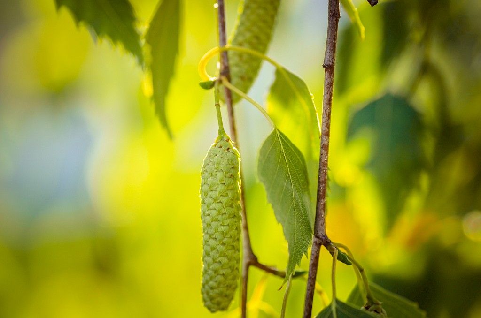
> Could you tell me how long the serrated green leaf at pixel [287, 193] is in the real world?
[a] 1.1 inches [b] 0.5 inches [c] 2.1 inches
a
